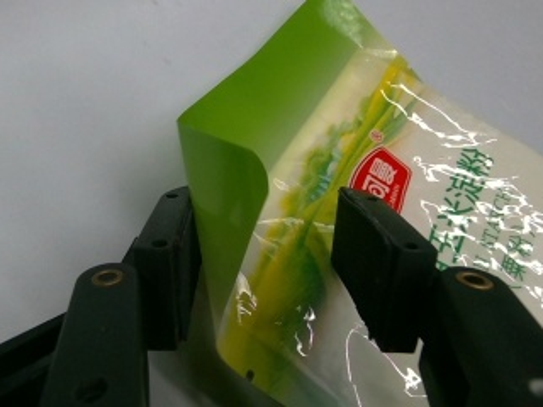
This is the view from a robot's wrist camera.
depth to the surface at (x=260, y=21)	17.2 cm
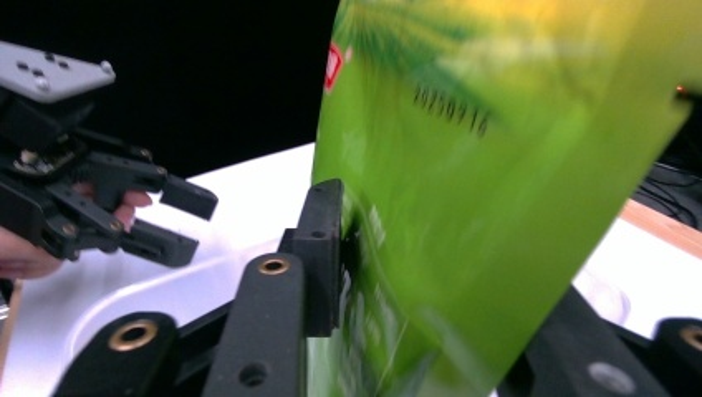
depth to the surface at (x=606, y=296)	16.9 cm
